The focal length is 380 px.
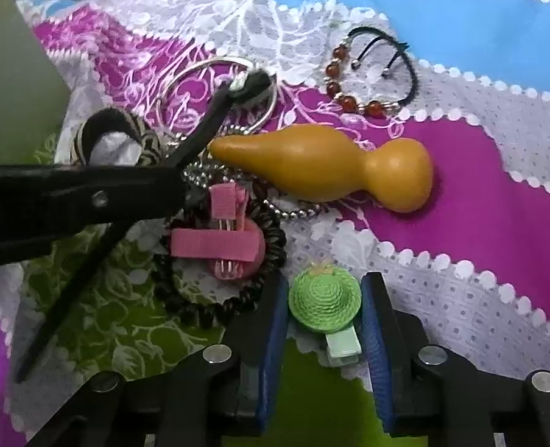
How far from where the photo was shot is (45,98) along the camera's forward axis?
0.197 m

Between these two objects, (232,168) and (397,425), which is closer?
(397,425)

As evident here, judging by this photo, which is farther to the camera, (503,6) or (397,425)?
(503,6)

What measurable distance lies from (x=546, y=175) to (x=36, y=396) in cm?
24.1

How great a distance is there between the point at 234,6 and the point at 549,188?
0.214m

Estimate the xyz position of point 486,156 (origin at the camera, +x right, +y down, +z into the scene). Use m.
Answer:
(0.085, -0.026, 0.133)

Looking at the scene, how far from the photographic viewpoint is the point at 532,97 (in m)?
0.150

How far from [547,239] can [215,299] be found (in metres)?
0.131

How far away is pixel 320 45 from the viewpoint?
19.2 centimetres

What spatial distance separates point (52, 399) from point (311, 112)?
0.576 ft

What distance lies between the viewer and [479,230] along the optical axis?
0.122 metres

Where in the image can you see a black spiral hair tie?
(220,268)

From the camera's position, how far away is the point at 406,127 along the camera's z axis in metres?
0.160

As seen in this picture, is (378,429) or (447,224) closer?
(378,429)

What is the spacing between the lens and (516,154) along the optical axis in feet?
0.468

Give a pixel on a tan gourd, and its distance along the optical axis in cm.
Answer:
[324, 171], 13.2 cm

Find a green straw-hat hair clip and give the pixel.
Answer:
[324, 296]

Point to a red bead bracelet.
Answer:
(366,86)

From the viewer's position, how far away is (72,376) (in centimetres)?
12.5

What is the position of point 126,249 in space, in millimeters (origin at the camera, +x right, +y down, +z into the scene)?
(-64, 12, 153)

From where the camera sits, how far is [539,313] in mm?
103
